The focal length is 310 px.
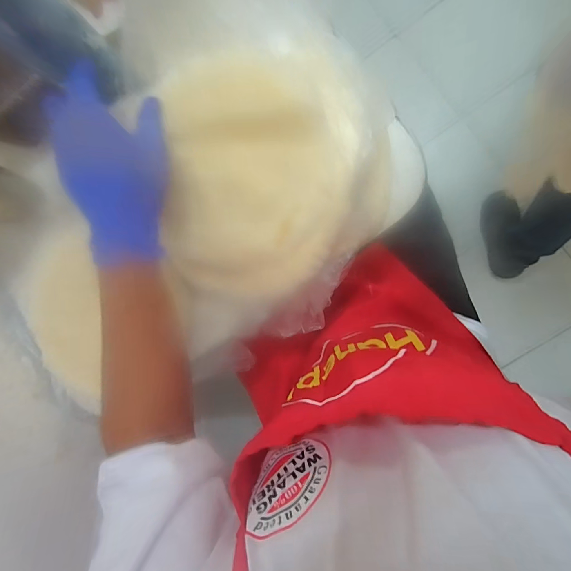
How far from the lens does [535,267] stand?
33.40 inches

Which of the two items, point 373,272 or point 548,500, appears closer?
point 548,500

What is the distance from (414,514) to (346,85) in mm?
370

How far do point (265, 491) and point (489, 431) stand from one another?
175 mm

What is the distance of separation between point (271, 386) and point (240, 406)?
263 millimetres

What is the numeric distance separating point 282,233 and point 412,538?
10.54 inches

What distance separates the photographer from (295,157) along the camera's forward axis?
0.317 meters

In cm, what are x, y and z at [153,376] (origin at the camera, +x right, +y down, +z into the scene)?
(-13.6, 9.4, 33.0)

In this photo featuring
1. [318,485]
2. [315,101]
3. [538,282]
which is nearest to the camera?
[318,485]

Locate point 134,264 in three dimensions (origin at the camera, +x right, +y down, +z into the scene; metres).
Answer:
(-0.144, -0.021, 0.302)

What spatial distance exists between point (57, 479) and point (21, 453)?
0.056 metres

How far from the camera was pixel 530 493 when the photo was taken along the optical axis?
17.2cm

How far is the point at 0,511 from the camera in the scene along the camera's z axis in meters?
0.354

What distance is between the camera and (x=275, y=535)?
0.209 meters

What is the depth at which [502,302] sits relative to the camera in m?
0.982

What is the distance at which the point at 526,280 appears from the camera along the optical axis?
89.1 centimetres

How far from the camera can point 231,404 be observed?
0.745 m

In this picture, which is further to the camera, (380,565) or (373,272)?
(373,272)

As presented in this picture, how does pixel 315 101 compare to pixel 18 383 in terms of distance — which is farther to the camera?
pixel 18 383

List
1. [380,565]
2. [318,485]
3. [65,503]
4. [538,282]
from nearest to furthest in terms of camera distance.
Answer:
[380,565] < [318,485] < [65,503] < [538,282]

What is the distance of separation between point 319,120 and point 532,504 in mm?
339

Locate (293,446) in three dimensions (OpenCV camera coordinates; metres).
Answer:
(0.008, 0.142, 0.278)

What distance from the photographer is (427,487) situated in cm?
19.1
